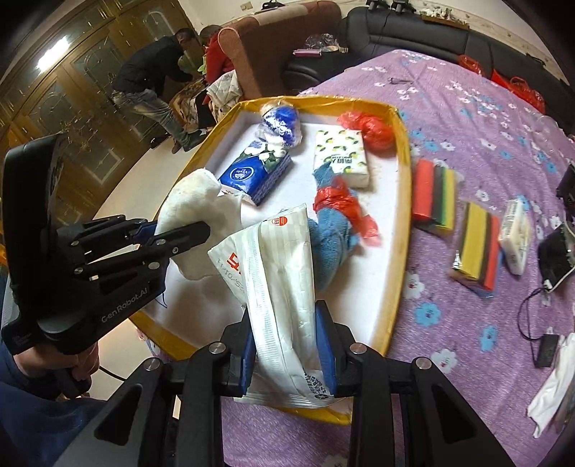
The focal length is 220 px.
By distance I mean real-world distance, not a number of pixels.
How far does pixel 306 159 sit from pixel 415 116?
7.57 inches

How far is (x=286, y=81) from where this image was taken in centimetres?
108.5

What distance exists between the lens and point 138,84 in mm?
1092

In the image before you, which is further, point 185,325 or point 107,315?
point 185,325

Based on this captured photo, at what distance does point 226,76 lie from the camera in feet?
3.455

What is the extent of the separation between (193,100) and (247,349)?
86.23 inches

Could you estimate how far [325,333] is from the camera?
0.288 ft

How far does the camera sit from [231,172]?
22.4 centimetres

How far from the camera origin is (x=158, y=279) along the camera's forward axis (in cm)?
10.9

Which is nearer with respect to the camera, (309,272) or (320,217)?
(309,272)

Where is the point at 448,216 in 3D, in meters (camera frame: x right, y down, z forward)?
(0.146, -0.027, 0.155)

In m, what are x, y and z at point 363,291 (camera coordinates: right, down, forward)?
(0.063, 0.035, 0.167)

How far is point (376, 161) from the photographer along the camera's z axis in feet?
0.719

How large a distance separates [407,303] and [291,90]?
4.645 ft

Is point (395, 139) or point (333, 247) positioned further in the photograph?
point (395, 139)

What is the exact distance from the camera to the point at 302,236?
0.121 meters

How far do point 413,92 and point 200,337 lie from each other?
1.567 feet
